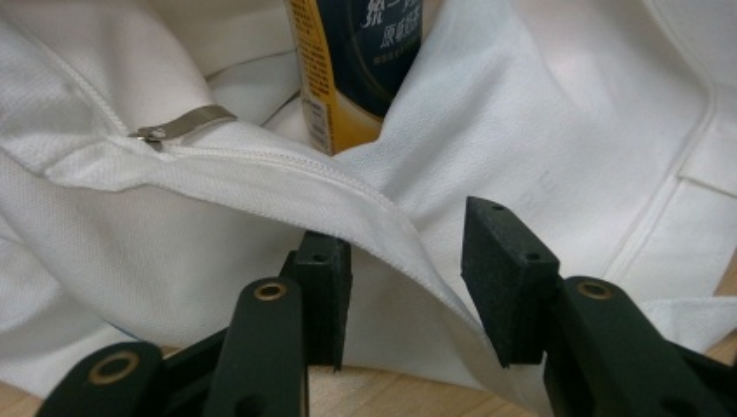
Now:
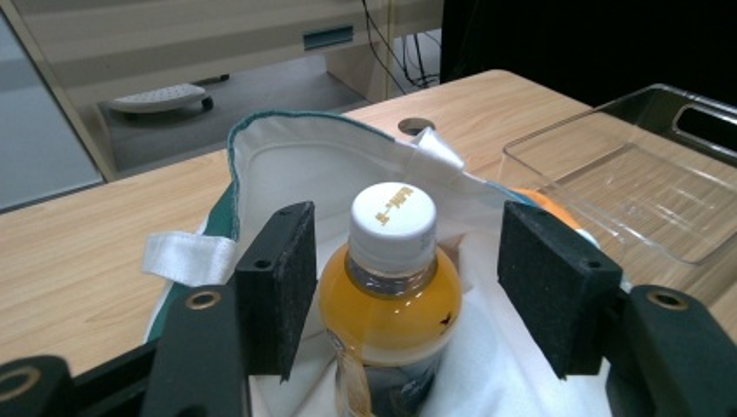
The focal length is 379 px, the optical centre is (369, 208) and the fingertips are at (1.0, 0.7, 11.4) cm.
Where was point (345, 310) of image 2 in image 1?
out of view
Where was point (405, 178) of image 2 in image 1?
out of view
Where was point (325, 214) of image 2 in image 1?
out of view
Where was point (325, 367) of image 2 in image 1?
[293, 96]
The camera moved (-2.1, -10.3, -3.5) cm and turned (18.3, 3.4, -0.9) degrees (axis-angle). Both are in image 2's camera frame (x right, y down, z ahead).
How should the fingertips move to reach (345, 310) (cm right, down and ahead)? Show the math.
Match in image 1: out of view, so can't triangulate
Estimated depth ≈ 14.1 cm
Right of the camera = (x - centre x) · depth / focal length = (345 - 369) · 14.1 / 379 = -0.9 cm
Down from the camera = (y - centre y) · depth / focal length = (310 - 208) · 14.1 / 379 = 3.8 cm
Offset = (right, down, depth) - fingertips = (-0.9, 3.8, 14.1) - (1.0, 0.7, 11.4) = (-1.9, 3.1, 2.7) cm
Is that point where the fingertips would close? no
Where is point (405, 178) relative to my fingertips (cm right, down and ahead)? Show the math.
Match in image 1: out of view, so can't triangulate
Estimated depth ≈ 20.4 cm
Right of the camera = (x - centre x) · depth / focal length = (405 - 369) · 20.4 / 379 = 1.9 cm
Down from the camera = (y - centre y) · depth / focal length = (178 - 208) · 20.4 / 379 = -1.6 cm
Offset = (right, down, depth) - fingertips = (1.9, -1.6, 20.4) - (1.0, 0.7, 11.4) = (0.9, -2.3, 9.0) cm
Is that point where the fingertips would close? no
